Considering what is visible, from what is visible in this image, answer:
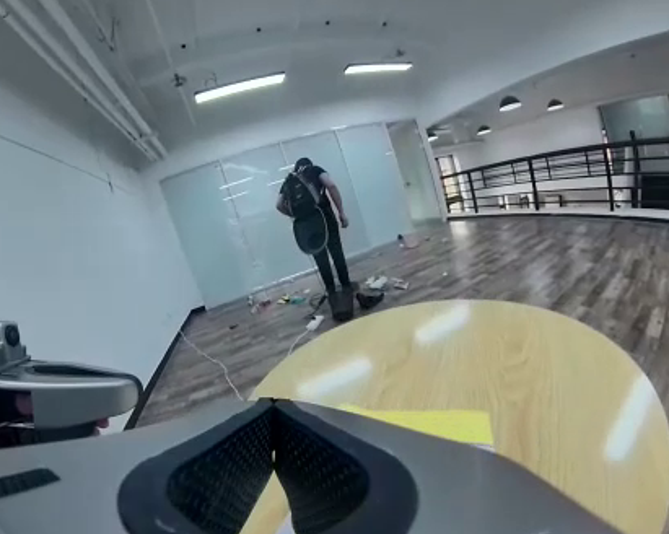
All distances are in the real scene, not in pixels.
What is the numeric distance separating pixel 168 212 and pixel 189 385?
3.002 metres

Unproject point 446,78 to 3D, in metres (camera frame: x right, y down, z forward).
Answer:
(2.308, -3.565, 4.154)

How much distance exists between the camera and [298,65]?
3.559m

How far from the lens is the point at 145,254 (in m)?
2.526

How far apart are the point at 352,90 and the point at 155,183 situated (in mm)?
4023

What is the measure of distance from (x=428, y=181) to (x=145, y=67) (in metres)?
5.515

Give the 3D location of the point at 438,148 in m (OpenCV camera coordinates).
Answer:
(2.673, -2.914, 5.937)

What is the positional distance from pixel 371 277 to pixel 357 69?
2991 mm

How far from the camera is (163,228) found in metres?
3.356

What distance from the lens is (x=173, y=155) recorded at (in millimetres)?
3308

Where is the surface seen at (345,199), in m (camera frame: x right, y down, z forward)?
(0.232, -1.249, 4.593)

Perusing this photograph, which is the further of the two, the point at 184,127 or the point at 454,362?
the point at 184,127

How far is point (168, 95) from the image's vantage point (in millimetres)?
2744

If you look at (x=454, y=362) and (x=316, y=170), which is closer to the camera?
(x=454, y=362)

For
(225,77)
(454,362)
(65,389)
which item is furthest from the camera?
(225,77)

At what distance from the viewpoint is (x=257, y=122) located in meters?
3.787

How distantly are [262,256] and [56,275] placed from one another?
3.207m

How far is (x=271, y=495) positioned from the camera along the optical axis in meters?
0.200

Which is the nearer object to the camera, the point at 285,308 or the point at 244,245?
the point at 285,308

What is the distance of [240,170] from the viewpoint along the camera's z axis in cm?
379.2

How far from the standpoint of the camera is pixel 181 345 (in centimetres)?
248.4

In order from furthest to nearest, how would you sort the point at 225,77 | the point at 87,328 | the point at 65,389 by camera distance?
1. the point at 225,77
2. the point at 87,328
3. the point at 65,389

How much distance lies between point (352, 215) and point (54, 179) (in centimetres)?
432.9
